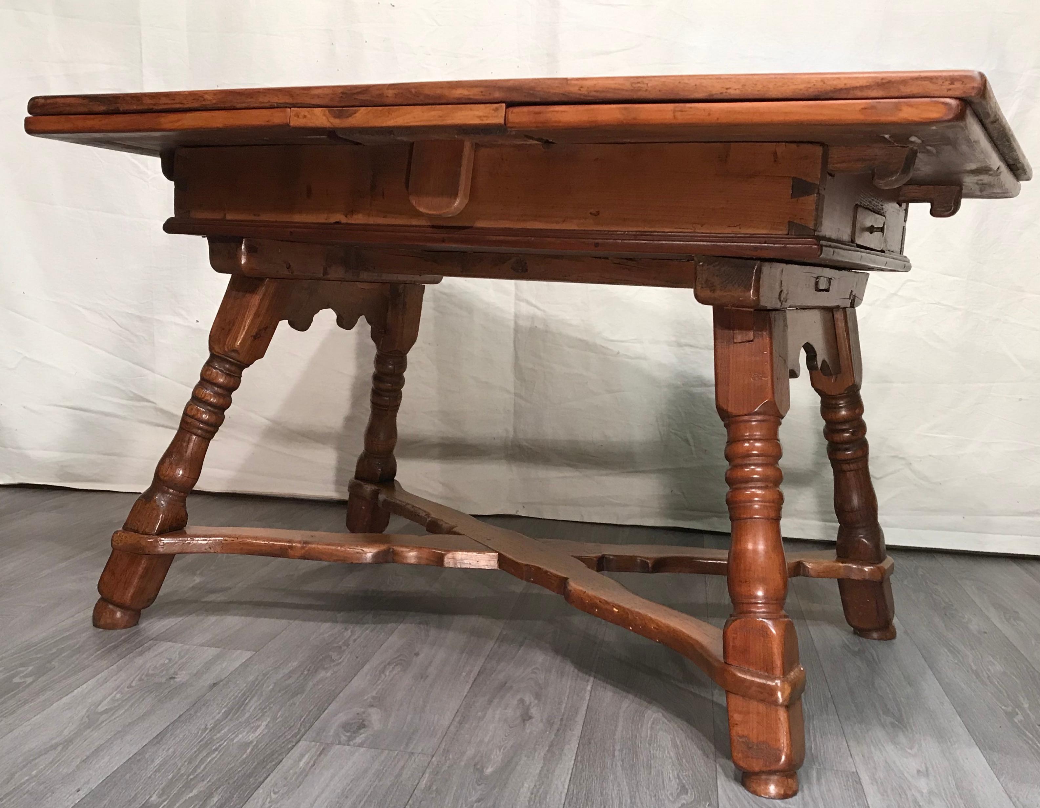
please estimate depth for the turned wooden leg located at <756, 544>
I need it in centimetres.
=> 173.8 cm.
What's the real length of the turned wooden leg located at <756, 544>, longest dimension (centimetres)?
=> 58.0 cm.
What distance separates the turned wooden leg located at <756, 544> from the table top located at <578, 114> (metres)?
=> 0.550 m.
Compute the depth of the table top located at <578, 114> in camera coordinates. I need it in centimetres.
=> 164.2 cm.
